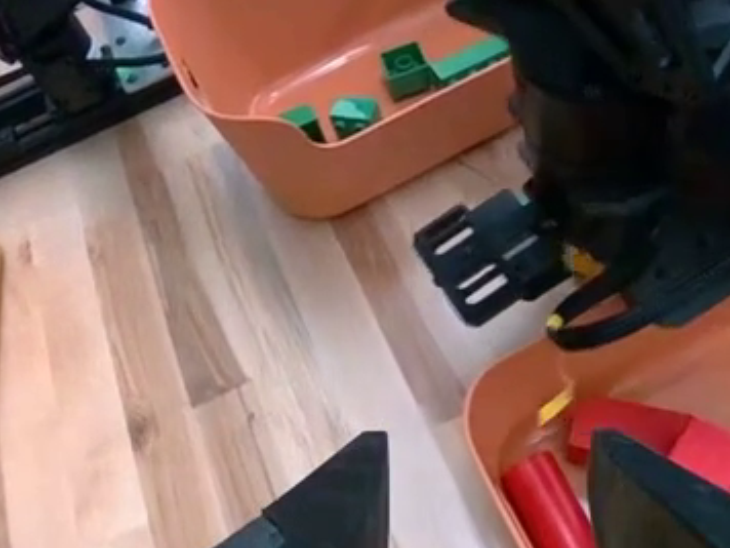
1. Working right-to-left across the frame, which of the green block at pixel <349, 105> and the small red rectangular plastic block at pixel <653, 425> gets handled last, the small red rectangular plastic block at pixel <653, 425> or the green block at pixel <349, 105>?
The green block
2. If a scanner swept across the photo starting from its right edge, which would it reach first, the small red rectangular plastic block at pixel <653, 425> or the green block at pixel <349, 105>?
The small red rectangular plastic block
